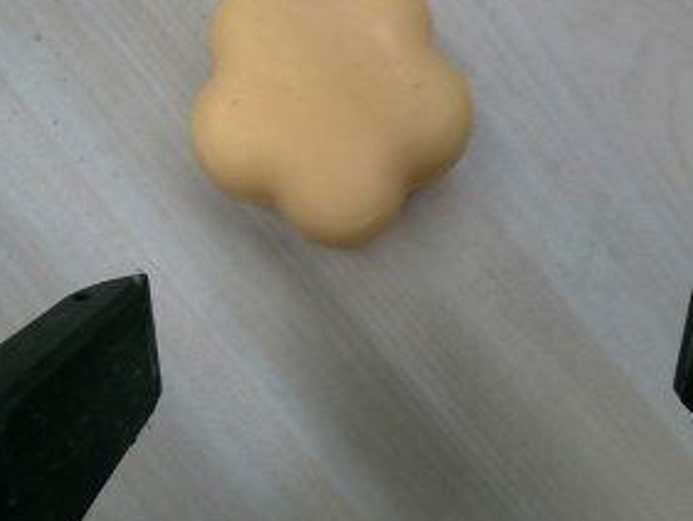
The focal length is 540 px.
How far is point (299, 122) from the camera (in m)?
0.112
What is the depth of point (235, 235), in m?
0.148
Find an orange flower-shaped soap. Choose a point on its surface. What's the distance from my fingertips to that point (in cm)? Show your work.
Where the fingertips would meet: pixel (411, 290), depth ≈ 11.2 cm
Orange flower-shaped soap: pixel (331, 109), depth ≈ 11.3 cm
Forward = object depth - fingertip depth = 11.3 - 11.2 = 0.1 cm
Right of the fingertips ≈ -1.7 cm
Down from the fingertips ≈ -3.8 cm
Total distance = sqrt(forward^2 + right^2 + down^2) = sqrt(0.1^2 + (-1.7)^2 + (-3.8)^2) = 4.2 cm
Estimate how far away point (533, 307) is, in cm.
14.9
